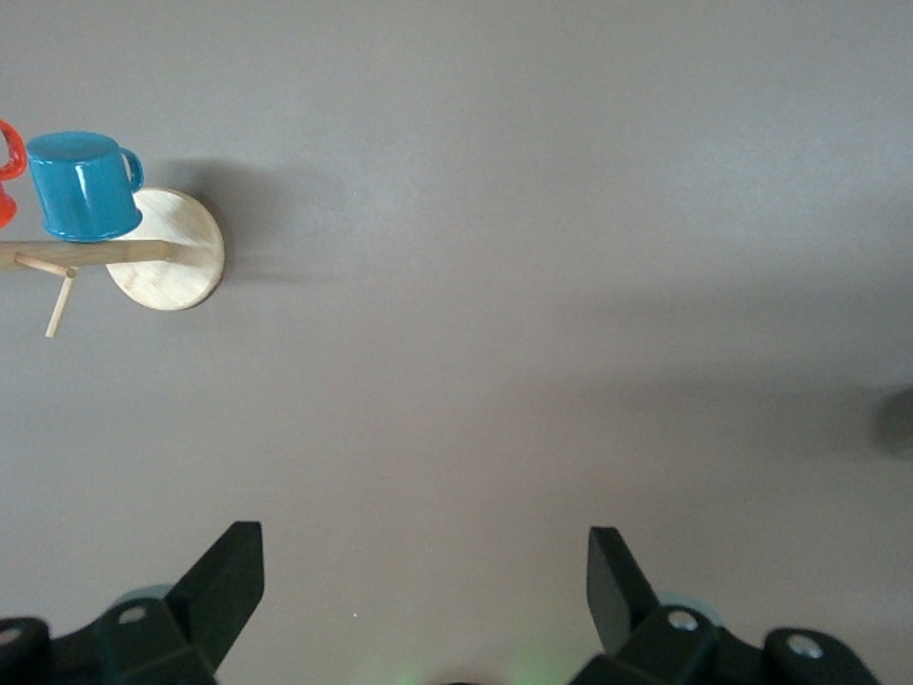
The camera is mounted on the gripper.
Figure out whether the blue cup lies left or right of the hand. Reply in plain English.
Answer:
Looks like left.
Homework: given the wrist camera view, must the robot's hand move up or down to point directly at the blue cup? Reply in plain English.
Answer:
Up, in the image.
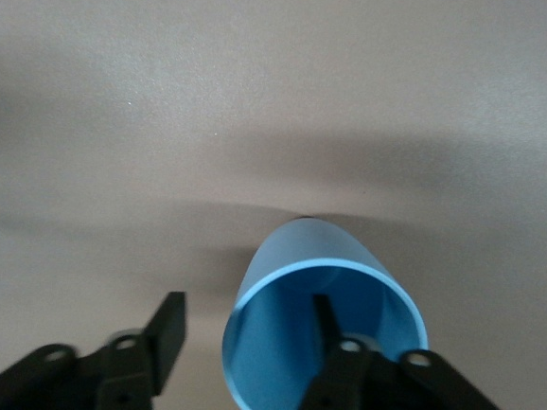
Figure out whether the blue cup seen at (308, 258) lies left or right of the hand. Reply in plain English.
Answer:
Looks like right.
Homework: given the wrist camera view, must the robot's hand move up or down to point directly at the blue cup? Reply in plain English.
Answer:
Up, in the image.
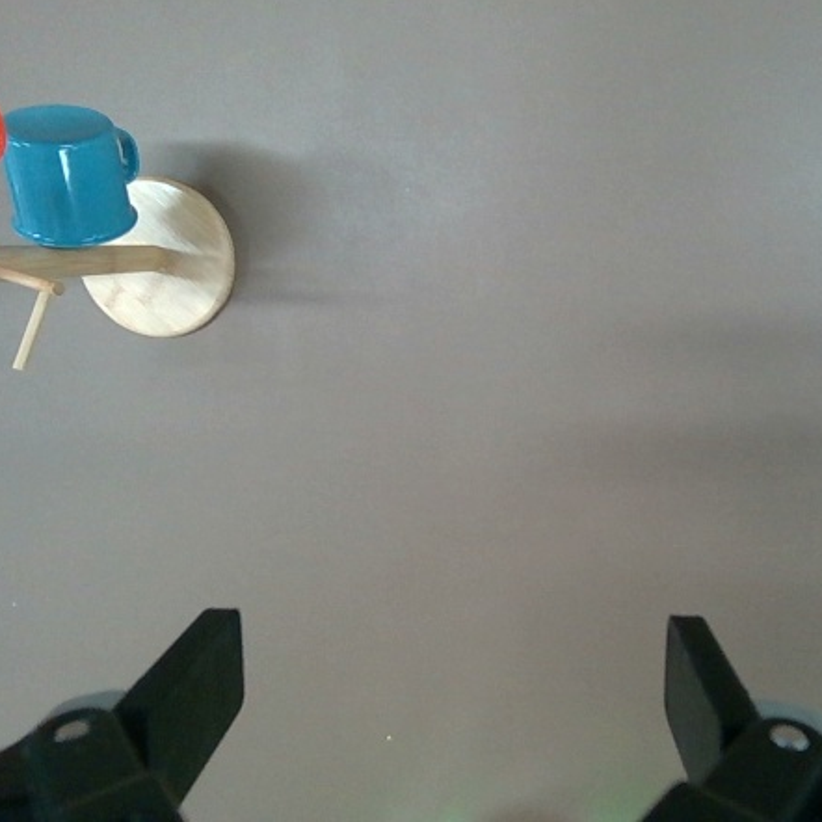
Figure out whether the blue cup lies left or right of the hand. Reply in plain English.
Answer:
Looks like left.
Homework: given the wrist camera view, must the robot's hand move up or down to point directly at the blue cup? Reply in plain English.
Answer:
Up, in the image.
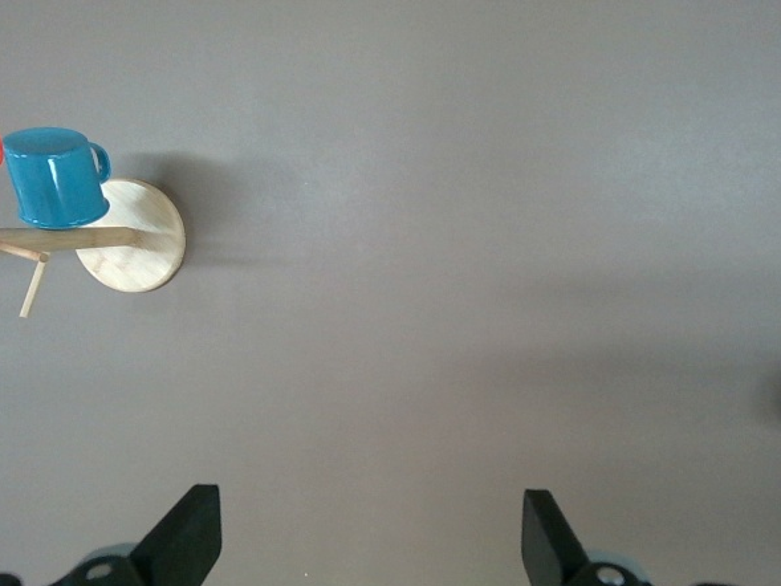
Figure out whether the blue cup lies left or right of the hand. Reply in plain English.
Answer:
Looks like left.
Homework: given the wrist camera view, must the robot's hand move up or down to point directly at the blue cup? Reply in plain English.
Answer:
Up, in the image.
